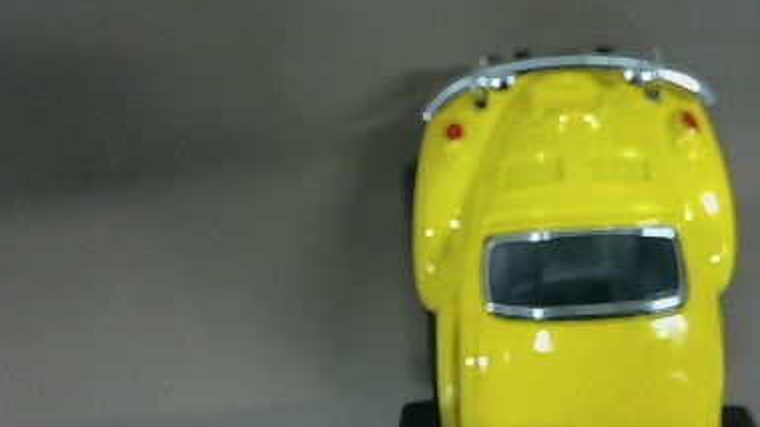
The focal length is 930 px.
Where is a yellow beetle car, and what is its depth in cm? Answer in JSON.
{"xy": [572, 229], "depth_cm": 12.6}
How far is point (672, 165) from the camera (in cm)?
13.1
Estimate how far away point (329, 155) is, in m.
0.158
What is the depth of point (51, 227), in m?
0.160
